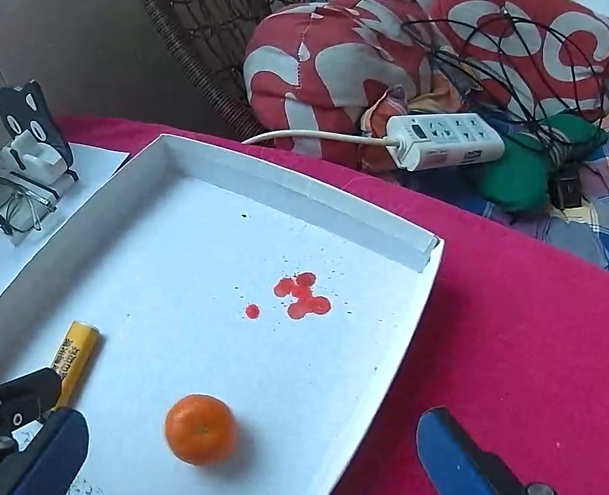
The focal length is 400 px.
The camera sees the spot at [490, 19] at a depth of 51.3 centimeters.
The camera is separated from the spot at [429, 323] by 26.3 centimeters.
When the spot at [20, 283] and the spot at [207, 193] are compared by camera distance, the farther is the spot at [207, 193].
